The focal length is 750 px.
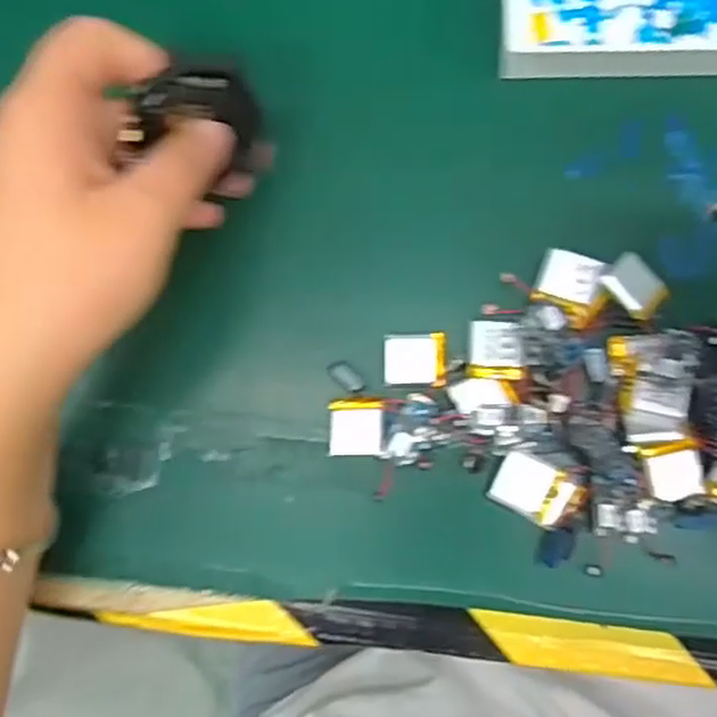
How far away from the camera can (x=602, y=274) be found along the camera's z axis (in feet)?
0.944

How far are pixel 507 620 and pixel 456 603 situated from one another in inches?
0.79

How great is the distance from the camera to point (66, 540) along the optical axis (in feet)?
1.002

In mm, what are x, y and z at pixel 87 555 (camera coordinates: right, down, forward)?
(-110, 80, 303)

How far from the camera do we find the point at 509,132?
0.311 meters

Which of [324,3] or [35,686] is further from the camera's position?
[35,686]

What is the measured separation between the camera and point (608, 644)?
0.286 metres

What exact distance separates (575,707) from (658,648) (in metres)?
0.099

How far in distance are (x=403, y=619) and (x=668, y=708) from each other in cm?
18.9

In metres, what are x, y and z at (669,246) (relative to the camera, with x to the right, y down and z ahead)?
(0.123, -0.044, 0.296)

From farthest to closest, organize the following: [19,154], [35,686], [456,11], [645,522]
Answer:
[35,686]
[456,11]
[645,522]
[19,154]

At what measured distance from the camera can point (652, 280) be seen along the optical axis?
0.288 metres

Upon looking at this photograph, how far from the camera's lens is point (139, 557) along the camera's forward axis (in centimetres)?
30.4

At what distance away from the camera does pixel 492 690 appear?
0.366 metres

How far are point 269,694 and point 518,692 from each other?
17.5 cm

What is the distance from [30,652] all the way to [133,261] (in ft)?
3.265

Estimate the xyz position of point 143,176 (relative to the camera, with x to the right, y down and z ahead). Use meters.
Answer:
(-0.068, -0.057, 0.237)

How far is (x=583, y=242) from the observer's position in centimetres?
30.5

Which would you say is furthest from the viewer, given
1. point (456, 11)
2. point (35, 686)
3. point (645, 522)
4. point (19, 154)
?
point (35, 686)

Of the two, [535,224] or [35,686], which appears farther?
[35,686]

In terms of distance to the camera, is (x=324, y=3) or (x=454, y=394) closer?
(x=454, y=394)

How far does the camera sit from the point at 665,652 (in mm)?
283

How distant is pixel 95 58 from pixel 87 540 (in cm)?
18.4
